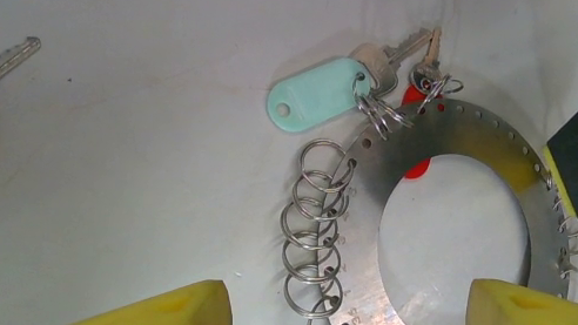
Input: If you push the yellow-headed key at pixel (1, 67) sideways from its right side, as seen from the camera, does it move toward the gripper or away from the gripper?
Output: away from the gripper
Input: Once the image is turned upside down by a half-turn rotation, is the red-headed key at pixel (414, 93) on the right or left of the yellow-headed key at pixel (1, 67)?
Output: left
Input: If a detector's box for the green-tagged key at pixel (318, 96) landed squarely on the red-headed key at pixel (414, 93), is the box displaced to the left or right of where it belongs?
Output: right
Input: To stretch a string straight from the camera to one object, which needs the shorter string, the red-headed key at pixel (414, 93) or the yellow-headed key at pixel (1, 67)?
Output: the yellow-headed key
